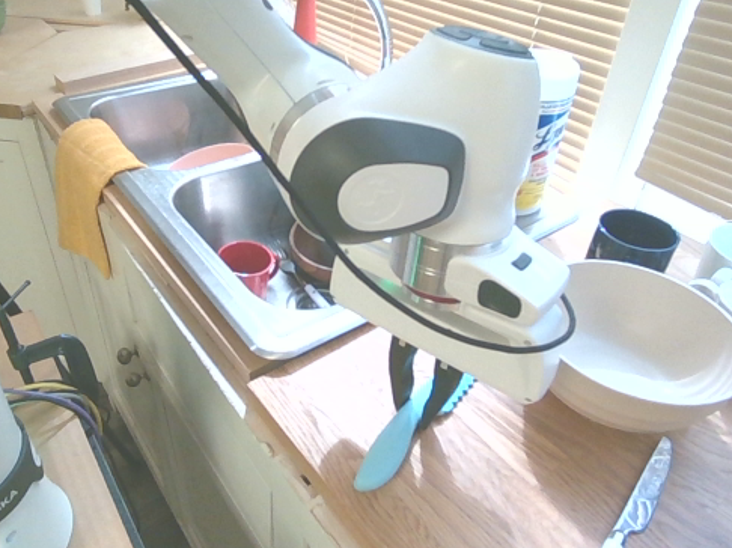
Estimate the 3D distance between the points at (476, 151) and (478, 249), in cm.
7.3
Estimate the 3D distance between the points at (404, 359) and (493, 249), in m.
0.153
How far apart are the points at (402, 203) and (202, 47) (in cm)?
17.4
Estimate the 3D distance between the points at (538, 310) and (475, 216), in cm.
7.5
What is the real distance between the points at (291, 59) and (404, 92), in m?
0.109
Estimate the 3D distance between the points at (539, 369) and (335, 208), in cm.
19.5
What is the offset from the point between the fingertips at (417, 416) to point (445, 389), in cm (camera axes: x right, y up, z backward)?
1.2, 3.8, 5.3
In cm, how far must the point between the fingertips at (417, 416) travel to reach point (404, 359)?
7.1
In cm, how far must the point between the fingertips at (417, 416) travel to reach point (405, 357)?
7.3
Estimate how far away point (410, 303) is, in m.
0.487
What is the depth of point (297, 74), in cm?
41.7
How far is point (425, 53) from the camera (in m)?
0.363
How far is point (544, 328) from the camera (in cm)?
41.4
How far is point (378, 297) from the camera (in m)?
0.509
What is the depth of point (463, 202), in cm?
39.3
